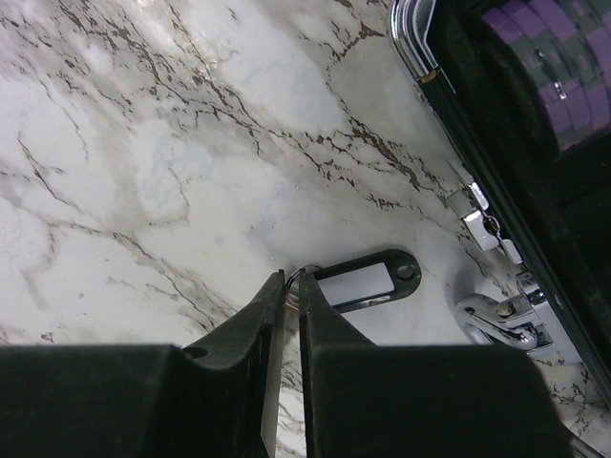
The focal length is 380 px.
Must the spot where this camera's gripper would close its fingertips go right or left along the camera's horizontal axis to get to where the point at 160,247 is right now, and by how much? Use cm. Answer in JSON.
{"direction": "left", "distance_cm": 5.6}

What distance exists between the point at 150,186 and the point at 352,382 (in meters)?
0.133

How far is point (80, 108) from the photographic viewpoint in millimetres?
132

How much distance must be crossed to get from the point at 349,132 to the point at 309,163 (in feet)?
0.058

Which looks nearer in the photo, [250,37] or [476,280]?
[250,37]

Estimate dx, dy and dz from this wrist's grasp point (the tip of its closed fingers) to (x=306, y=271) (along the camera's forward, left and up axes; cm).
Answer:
(0.5, -0.6, 0.3)

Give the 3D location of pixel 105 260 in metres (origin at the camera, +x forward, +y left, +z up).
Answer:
(0.166, 0.090, -0.013)

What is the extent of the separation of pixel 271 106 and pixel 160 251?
79 mm

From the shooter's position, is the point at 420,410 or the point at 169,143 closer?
the point at 420,410

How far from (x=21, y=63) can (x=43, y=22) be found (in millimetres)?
18

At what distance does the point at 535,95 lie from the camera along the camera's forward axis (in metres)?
0.071

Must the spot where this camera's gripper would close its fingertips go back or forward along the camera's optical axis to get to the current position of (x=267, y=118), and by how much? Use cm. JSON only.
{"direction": "back", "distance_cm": 2.3}

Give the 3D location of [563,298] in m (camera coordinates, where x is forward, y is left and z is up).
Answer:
(0.100, -0.069, -0.018)

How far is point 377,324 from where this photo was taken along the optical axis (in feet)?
0.537

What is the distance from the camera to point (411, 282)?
147mm

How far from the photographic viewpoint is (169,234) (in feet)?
0.506

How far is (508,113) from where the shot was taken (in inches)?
3.17

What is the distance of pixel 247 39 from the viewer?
0.376ft

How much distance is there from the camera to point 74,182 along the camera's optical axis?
148mm

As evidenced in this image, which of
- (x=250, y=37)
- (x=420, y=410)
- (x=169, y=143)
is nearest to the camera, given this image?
(x=420, y=410)

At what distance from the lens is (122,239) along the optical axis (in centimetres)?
15.9

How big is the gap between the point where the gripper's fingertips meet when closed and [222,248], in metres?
0.032

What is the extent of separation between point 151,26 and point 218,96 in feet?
0.094

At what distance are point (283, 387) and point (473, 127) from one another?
0.159 metres

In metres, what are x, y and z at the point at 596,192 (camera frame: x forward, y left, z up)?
(0.115, -0.090, 0.012)

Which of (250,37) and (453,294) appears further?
(453,294)

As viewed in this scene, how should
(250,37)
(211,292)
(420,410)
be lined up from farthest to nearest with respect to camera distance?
(211,292), (250,37), (420,410)
